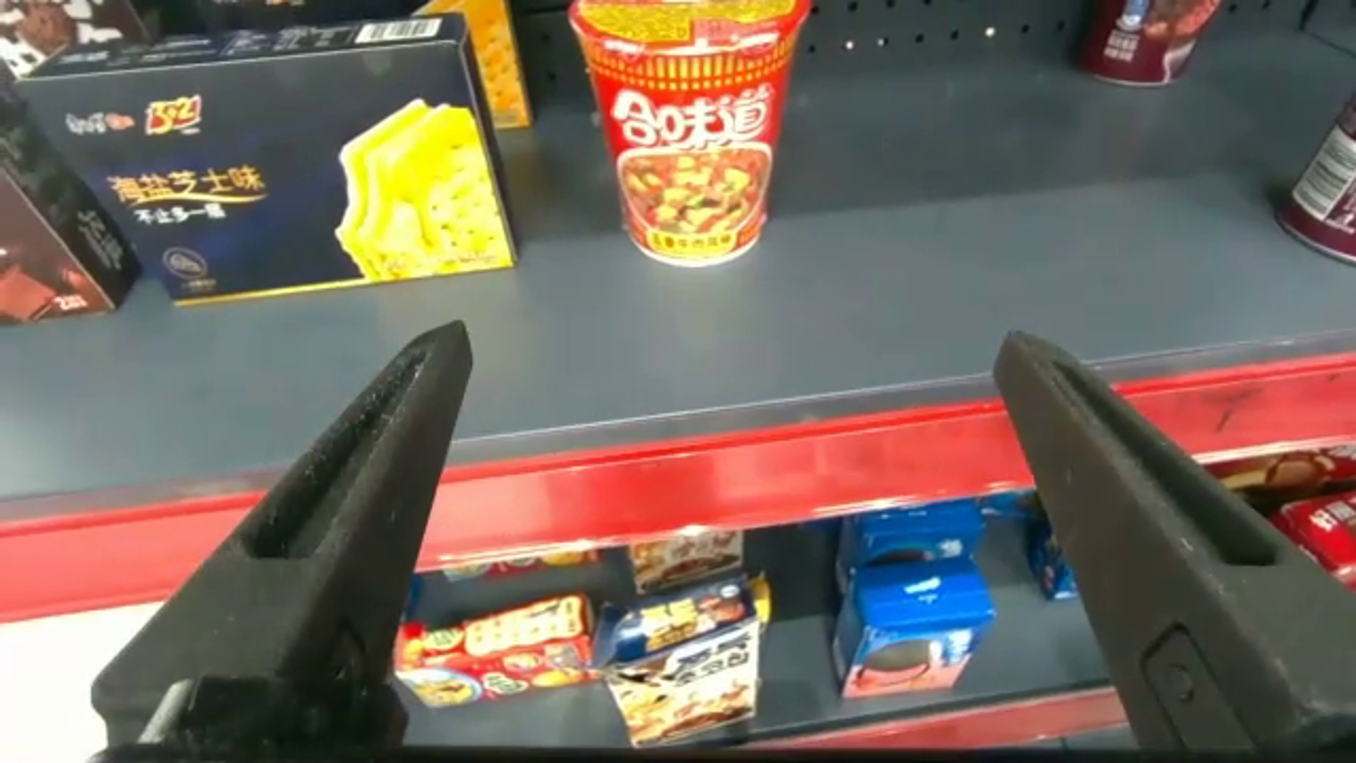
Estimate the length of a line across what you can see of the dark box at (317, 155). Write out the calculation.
True size: about 16.0 cm
Endpoints: (84, 180), (493, 138)
Size in pixels = sqrt((493 - 84)^2 + (180 - 138)^2) = 411 px
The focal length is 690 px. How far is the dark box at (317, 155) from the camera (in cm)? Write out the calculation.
Depth = focal length * true size / size in pixels = 690 * 16.0 / 411 = 26.9 cm
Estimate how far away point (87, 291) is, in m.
0.31
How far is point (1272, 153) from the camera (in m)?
0.38
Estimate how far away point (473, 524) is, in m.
0.26
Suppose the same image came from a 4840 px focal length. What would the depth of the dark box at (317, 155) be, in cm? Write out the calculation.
Depth = focal length * true size / size in pixels = 4840 * 16.0 / 411 = 188.4 cm
